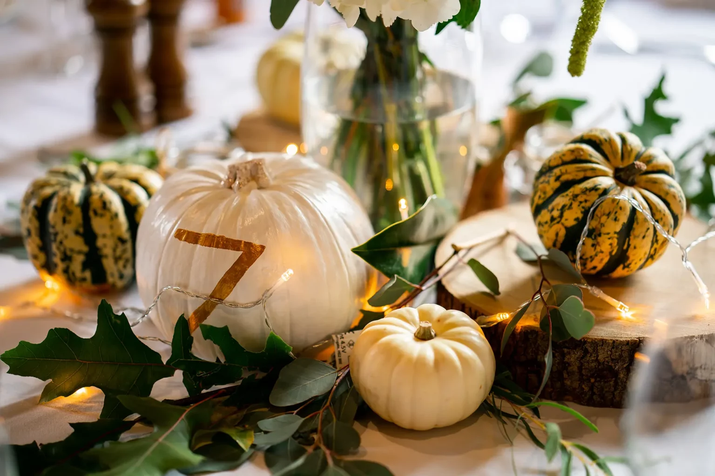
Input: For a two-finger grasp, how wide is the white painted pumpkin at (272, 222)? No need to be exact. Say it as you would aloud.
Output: One hundred forty-one millimetres
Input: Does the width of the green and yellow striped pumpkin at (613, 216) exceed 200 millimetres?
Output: No
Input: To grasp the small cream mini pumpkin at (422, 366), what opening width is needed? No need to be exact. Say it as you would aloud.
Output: Seventy-nine millimetres
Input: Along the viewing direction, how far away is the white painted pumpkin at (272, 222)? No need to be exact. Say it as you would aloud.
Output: Six hundred twenty-seven millimetres
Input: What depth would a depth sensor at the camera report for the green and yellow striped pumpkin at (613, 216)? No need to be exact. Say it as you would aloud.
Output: Six hundred thirty-four millimetres
